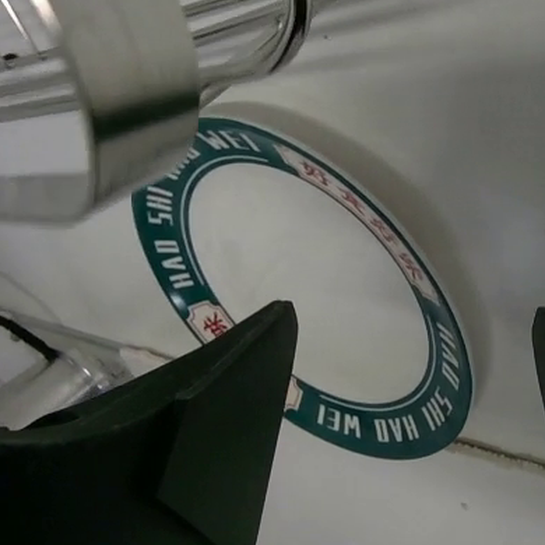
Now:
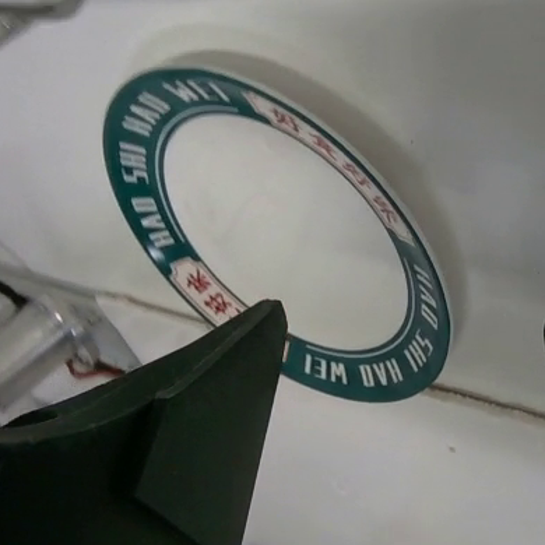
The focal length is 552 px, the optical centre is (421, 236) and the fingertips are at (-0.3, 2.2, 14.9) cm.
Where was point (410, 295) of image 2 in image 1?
[431, 353]
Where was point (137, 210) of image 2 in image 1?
[159, 251]
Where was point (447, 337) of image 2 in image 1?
[469, 397]
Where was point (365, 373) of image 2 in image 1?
[380, 428]
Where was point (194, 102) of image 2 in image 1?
[225, 150]
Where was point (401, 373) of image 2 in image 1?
[418, 431]
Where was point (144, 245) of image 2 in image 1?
[165, 289]
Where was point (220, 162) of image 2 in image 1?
[243, 207]
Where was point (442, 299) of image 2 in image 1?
[464, 359]
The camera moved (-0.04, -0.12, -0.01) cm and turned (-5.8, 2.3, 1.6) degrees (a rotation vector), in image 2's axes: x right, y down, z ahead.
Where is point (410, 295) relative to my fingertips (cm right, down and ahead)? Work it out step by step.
Same point in image 1: (431, 353)
Lens distortion: small
Without the rotation = (431, 353) rotated by (5.8, -2.3, -1.6) degrees = (411, 296)
Shift in x = 411 - 410 = 1 px, too small to triangulate
Depth by eye: about 22.6 cm
Right of the camera = (x - centre x) * depth / focal length = (410 - 421) * 22.6 / 552 = -0.5 cm
Down from the camera = (y - centre y) * depth / focal length = (295 - 236) * 22.6 / 552 = 2.4 cm
Offset = (right, down, depth) - fingertips = (-0.5, 2.4, 22.6) - (-0.3, 2.2, 14.9) = (-0.2, 0.2, 7.7) cm
Is that point where the fingertips would close? no
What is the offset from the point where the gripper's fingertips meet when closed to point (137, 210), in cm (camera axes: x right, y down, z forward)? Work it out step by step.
Same point in image 1: (159, 251)
Lens distortion: small
Without the rotation = (159, 251) rotated by (5.8, -2.3, -1.6) degrees = (131, 203)
Shift in y = 203 - 210 = -7 px, too small to triangulate
Depth by eye: about 26.6 cm
Right of the camera = (x - centre x) * depth / focal length = (137 - 421) * 26.6 / 552 = -13.7 cm
Down from the camera = (y - centre y) * depth / focal length = (210 - 236) * 26.6 / 552 = -1.3 cm
Offset = (right, down, depth) - fingertips = (-13.7, -1.3, 26.6) - (-0.3, 2.2, 14.9) = (-13.4, -3.5, 11.7) cm
Is that point where the fingertips would close? no
